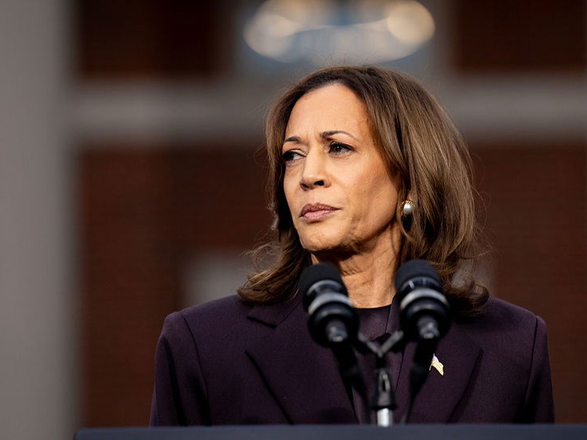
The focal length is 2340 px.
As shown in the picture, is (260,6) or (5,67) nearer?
(5,67)

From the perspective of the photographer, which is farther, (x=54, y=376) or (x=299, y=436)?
(x=54, y=376)

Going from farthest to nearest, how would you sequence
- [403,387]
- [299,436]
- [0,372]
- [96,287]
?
[96,287], [0,372], [403,387], [299,436]

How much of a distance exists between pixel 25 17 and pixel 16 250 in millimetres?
1458

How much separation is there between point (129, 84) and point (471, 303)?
1302cm

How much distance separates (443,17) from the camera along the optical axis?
60.6ft

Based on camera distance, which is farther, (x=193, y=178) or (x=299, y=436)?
(x=193, y=178)

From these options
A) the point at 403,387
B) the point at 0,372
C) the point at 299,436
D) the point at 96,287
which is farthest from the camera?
the point at 96,287

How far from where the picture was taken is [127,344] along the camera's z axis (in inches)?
686

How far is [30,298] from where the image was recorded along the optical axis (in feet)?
43.5

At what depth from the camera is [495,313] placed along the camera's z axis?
16.9 feet

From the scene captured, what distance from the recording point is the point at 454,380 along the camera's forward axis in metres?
4.77

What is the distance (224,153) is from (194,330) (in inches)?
514

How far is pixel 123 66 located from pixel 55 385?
207 inches

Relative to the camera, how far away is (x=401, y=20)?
18.7 meters

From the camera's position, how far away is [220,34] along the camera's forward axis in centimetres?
1856

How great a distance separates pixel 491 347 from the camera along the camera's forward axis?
16.3ft

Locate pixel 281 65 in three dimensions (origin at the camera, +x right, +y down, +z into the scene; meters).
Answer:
(-0.10, -1.23, 18.71)

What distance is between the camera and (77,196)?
17627 millimetres

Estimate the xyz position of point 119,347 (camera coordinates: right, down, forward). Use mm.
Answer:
(-1296, 947, 17450)

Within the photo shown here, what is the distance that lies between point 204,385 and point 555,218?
13.0 meters

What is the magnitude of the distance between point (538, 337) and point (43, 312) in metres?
8.40

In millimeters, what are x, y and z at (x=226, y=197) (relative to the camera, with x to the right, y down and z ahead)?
(-515, -175, 17919)
